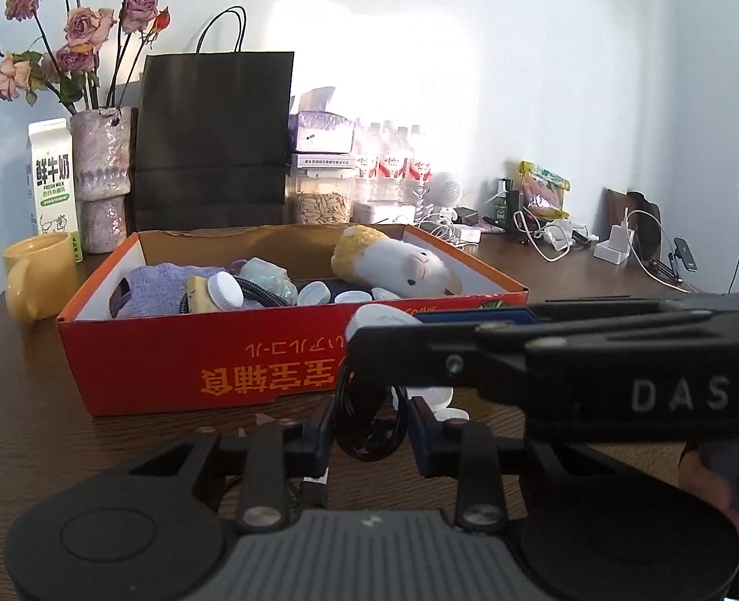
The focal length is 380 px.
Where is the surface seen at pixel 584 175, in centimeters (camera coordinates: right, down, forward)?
(67.6, -39.9, 100.8)

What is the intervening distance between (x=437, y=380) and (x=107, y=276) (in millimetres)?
277

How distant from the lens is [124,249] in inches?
12.12

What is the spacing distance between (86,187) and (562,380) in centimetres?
64.1

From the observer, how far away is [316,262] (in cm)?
44.3

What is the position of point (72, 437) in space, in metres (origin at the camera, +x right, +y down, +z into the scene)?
(-0.188, 0.084, 0.171)

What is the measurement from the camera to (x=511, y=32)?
73.8 cm

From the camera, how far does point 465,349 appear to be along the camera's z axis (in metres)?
0.095

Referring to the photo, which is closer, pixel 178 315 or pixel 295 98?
pixel 178 315

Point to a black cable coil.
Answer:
(371, 421)

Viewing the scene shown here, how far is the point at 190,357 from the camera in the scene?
198mm

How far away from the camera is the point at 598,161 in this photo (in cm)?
101.0

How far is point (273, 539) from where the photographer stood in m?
0.051

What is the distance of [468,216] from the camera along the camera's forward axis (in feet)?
2.741

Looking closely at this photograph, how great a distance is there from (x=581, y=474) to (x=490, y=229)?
2.759 ft

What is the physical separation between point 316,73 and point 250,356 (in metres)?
0.633

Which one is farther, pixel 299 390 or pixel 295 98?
pixel 295 98

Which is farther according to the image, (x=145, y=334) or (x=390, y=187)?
(x=390, y=187)
